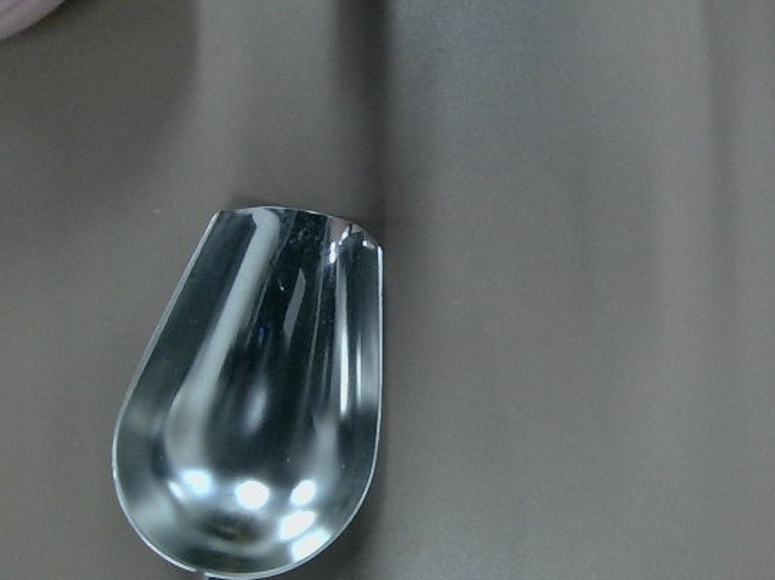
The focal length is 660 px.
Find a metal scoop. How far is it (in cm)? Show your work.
Pixel: (258, 407)
Edge pixels: (113, 434), (377, 453)
Size in the image = sqrt((377 - 113)**2 + (453 - 434)**2) = 265 px
Real size ~ 10.0 cm
Distance from the camera = focal length * real size / size in the image = 660 * 10.0 / 265 = 24.9 cm
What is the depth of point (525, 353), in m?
0.291
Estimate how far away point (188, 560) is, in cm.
24.1
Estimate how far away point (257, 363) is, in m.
0.260
